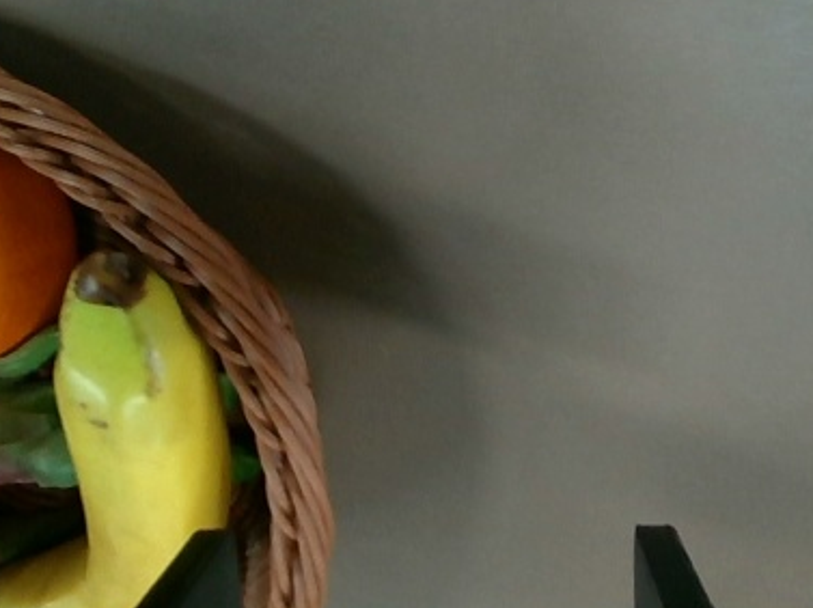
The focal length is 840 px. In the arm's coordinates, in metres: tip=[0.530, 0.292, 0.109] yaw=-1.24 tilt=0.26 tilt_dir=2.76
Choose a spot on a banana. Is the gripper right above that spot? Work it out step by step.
Banana: at (136, 389)
Where the gripper would land: (512, 334)
Error right in the picture ≈ -0.076 m
Error up in the picture ≈ 0.018 m (measured parallel to the ground, though from here the point appears below the landing spot)
Picture right, in the arm's axes = (cos(yaw), sin(yaw)) = (cos(-1.24), sin(-1.24)) = (0.325, -0.946)
Picture up, in the arm's axes = (-sin(yaw), cos(yaw)) = (0.946, 0.325)
Move = error right × picture right + error up × picture up = -0.076 × (0.325, -0.946) + 0.018 × (0.946, 0.325) = (-0.008, 0.078) m
Goal = tip + move = (0.530, 0.292) + (-0.008, 0.078) = (0.522, 0.370) m
Distance to move = √((-0.008)² + 0.078²) = 0.078 m
Lined up (within 0.02 m)? 0.078 ≥ 0.02, so no
